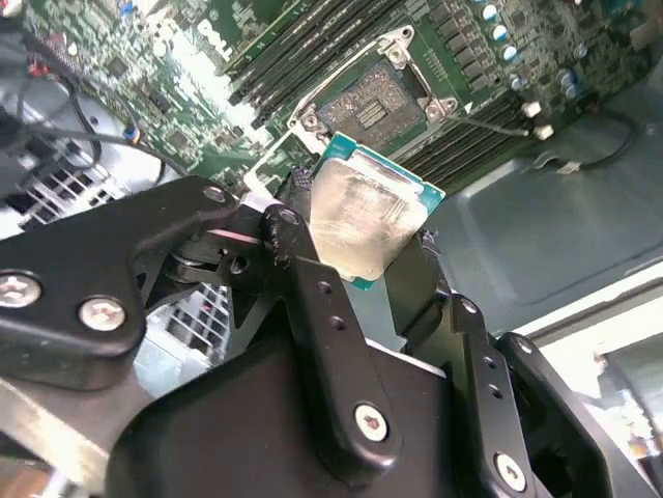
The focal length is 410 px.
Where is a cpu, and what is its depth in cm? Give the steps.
Location: (368, 218)
Edges: (311, 187), (406, 241)
Apparent size = √((406 − 311)² + (241 − 187)²) = 109 px
True size ≈ 4.0 cm
Depth = focal length × true size ÷ apparent size = 410 × 4.0 ÷ 109 = 15.0 cm
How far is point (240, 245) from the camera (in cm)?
10.4
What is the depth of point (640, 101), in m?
0.250
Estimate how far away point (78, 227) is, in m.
0.072
